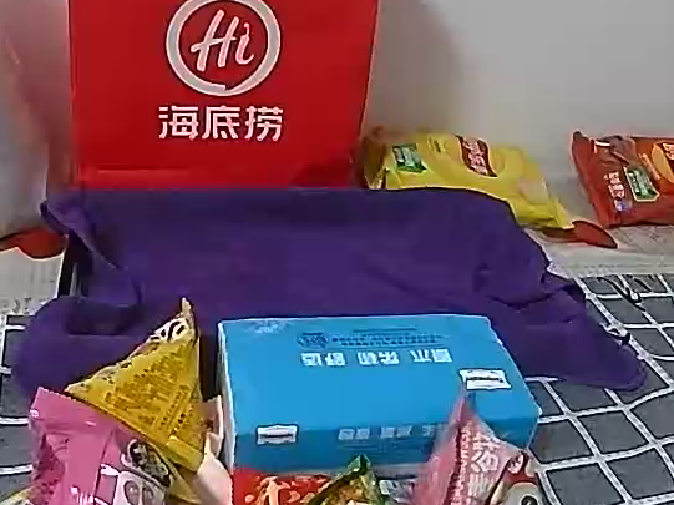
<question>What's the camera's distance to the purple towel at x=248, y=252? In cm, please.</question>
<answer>Around 58.0 centimetres.</answer>
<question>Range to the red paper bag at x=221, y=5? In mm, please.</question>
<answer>Around 524 millimetres.</answer>
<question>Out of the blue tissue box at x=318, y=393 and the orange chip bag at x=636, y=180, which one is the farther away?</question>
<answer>The orange chip bag.</answer>
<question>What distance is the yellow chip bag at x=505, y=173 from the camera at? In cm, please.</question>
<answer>Around 68.0 centimetres.</answer>
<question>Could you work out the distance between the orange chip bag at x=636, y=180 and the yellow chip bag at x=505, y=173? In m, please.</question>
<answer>Around 0.153 metres.</answer>
